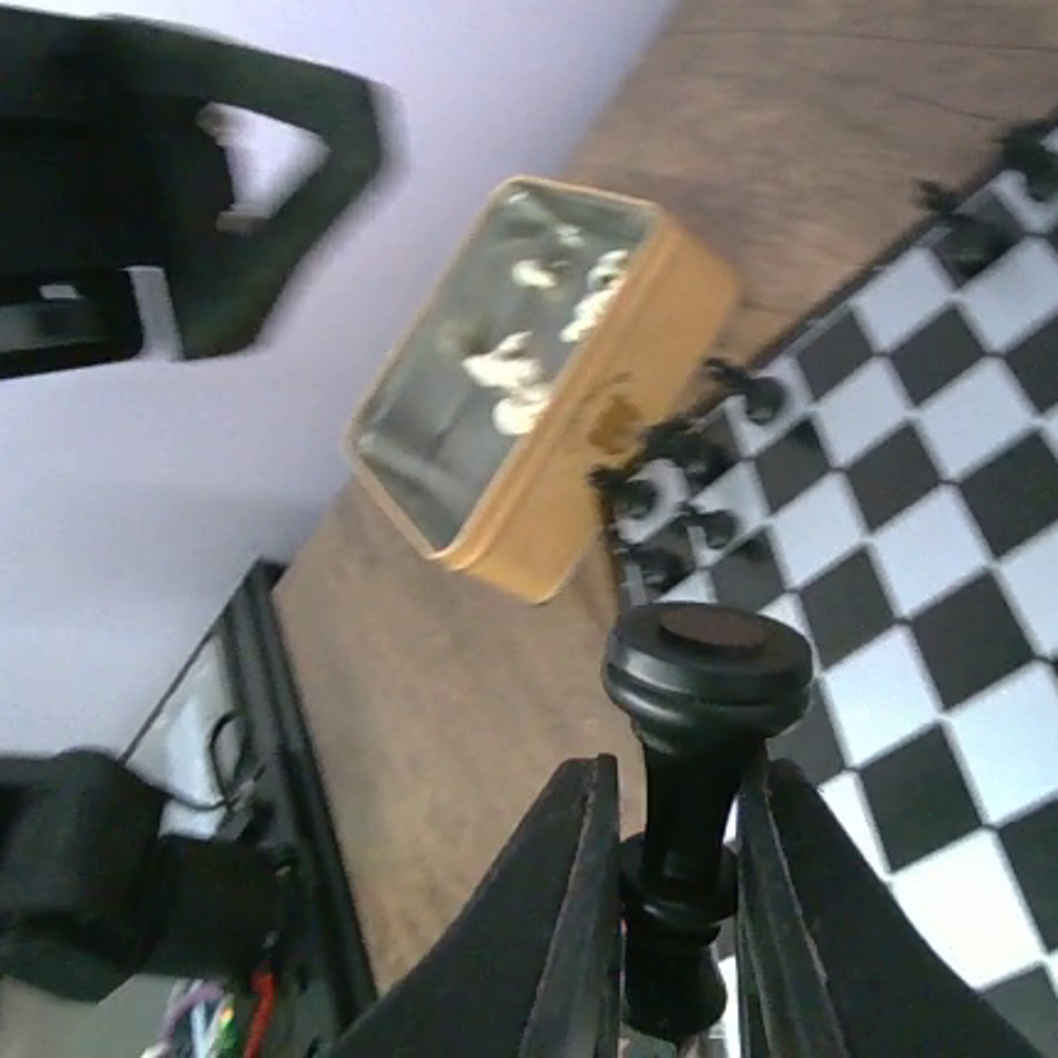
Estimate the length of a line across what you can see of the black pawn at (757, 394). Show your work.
Physical size ≈ 2.8 cm
Edges: (723, 360), (777, 414)
Size in pixels = √((777 − 723)² + (414 − 360)²) = 76 px
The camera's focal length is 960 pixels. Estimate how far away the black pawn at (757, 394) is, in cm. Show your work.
Distance from the camera = focal length × physical size / size in pixels = 960 × 2.8 / 76 = 35.4 cm
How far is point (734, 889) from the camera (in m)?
0.090
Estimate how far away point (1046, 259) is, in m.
0.304
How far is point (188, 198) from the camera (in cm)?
18.2
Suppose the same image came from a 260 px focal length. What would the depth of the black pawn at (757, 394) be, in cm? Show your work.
Distance from the camera = focal length × physical size / size in pixels = 260 × 2.8 / 76 = 9.6 cm
